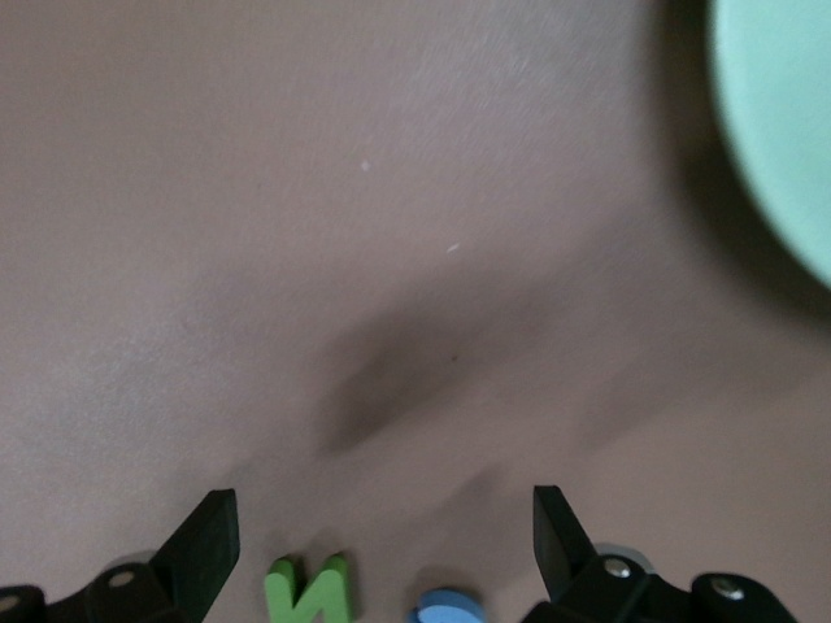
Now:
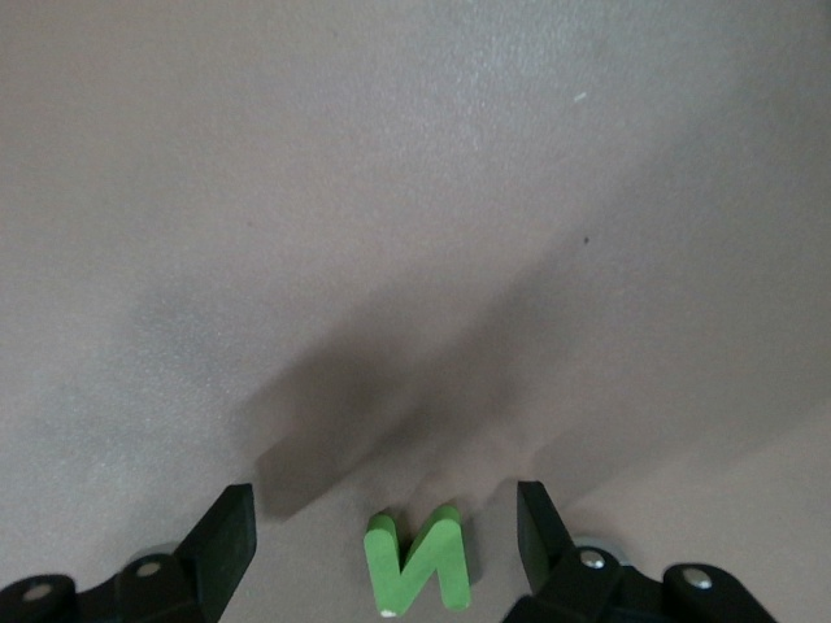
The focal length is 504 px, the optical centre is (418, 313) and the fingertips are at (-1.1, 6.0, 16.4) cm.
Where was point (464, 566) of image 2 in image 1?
[344, 608]
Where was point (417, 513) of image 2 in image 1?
[312, 560]
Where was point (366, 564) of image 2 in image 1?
[265, 600]
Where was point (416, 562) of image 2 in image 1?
[305, 601]
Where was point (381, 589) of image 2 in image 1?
[276, 619]
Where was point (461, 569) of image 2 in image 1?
[342, 610]
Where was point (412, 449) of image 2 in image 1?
[310, 509]
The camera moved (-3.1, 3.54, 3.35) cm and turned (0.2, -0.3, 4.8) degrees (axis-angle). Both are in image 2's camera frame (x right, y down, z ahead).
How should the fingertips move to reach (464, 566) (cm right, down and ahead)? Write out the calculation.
In image 1: (344, 608)
Lens distortion: small
Corrected for the turn = (344, 608) rotated by (-0.2, 0.3, -4.8) degrees = (372, 615)
Parallax in x = 372 - 464 = -92 px
Pixels from centre = 372 - 418 = -46 px
Depth = (focal length * move right - pixels from centre * move ahead) / parallax = (504 * (-3.1) - (-46) * 3.35) / (-92) = (-1562.4 - (-154.1)) / (-92) = -1408.3 / (-92) = 15.3 cm
Right of the camera = (x - centre x) * depth / focal length = (464 - 418) * 15.3 / 504 = 1.4 cm
Down from the camera = (y - centre y) * depth / focal length = (566 - 313) * 15.3 / 504 = 7.7 cm
From the fingertips = (right, down, depth) - fingertips = (1.4, 7.7, 15.3) - (-1.1, 6.0, 16.4) = (2.5, 1.7, -1.1) cm
Would closing now pinch that exact spot? maybe
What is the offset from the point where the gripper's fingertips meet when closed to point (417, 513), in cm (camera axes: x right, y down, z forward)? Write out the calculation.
In image 1: (312, 560)
Lens distortion: small
Corrected for the turn = (312, 560) rotated by (-0.2, 0.3, -4.8) degrees = (336, 570)
Parallax in x = 336 - 417 = -81 px
Pixels from centre = 336 - 418 = -82 px
Depth = (focal length * move right - pixels from centre * move ahead) / parallax = (504 * (-3.1) - (-82) * 3.35) / (-81) = (-1562.4 - (-274.7)) / (-81) = -1287.7 / (-81) = 15.9 cm
Right of the camera = (x - centre x) * depth / focal length = (417 - 418) * 15.9 / 504 = 0.0 cm
Down from the camera = (y - centre y) * depth / focal length = (513 - 313) * 15.9 / 504 = 6.3 cm
From the fingertips = (right, down, depth) - fingertips = (0.0, 6.3, 15.9) - (-1.1, 6.0, 16.4) = (1.1, 0.3, -0.5) cm
Would closing now pinch that exact spot? yes
